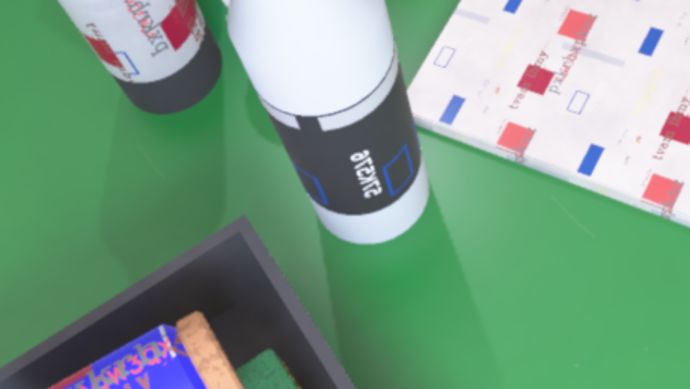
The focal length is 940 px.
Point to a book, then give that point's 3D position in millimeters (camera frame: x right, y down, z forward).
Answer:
(636, 83), at (185, -70, 598)

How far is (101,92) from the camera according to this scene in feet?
2.286

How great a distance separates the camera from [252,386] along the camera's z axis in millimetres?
522

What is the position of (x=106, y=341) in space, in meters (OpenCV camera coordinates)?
(-0.138, 0.085, 0.543)

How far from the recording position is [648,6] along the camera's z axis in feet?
2.045

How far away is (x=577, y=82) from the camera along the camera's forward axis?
60.7 cm

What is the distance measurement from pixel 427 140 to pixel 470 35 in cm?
8.0

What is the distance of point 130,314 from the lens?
535 mm

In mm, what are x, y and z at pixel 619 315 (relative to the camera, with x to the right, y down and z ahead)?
(159, 70, 542)

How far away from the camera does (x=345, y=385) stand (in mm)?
476

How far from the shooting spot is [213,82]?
0.676m

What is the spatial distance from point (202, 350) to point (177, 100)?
0.252 metres

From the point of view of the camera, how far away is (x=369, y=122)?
484 mm
